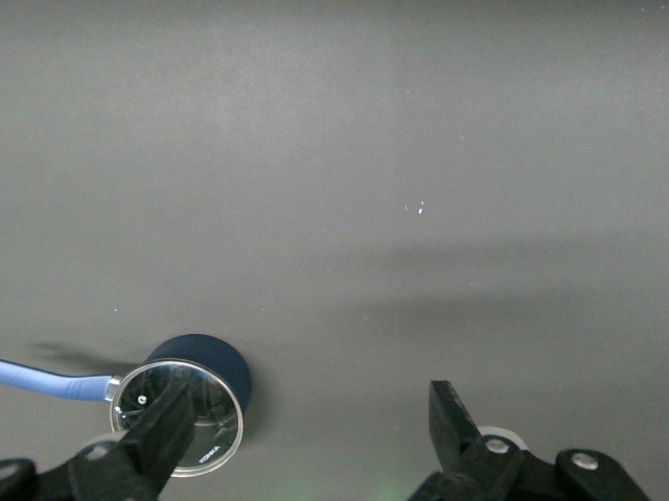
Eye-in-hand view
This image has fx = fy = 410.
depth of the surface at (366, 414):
606 millimetres
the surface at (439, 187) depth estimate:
522 millimetres
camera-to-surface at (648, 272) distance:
544 millimetres
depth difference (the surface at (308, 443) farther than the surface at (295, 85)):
125 millimetres
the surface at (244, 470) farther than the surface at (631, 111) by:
142 millimetres
